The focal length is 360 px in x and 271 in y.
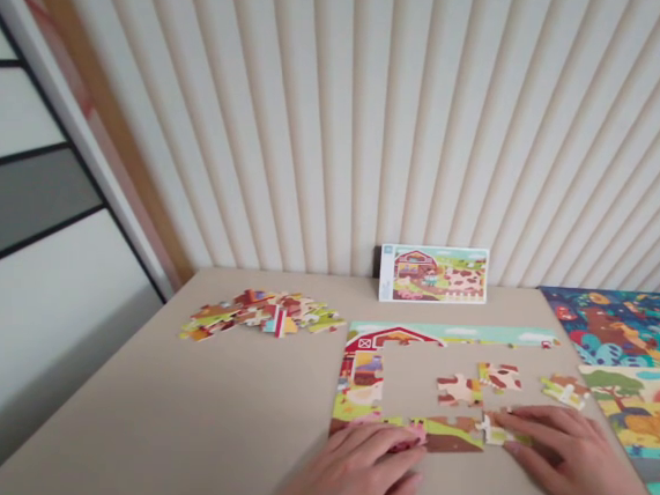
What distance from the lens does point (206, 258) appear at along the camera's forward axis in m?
0.655

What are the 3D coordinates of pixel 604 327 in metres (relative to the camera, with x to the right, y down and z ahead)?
(0.423, 0.162, 0.459)

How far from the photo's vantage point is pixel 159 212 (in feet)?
2.011

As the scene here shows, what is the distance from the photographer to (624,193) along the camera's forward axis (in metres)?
0.443

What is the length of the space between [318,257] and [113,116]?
0.330 meters

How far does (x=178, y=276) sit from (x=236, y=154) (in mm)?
309

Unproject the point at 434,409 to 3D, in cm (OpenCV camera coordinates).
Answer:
(11.4, 23.9, 35.9)

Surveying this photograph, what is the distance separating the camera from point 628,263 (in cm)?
51.3

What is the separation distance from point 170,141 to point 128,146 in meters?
0.058

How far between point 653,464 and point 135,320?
2.120 feet

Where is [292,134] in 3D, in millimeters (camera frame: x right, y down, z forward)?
(-38, -182, 496)

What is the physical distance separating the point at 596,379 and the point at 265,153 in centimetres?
57.9

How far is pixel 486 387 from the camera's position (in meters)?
0.380

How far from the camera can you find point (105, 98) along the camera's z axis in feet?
1.667

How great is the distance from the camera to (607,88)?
1.263 feet

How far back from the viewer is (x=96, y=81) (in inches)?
19.58

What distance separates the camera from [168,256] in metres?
0.662
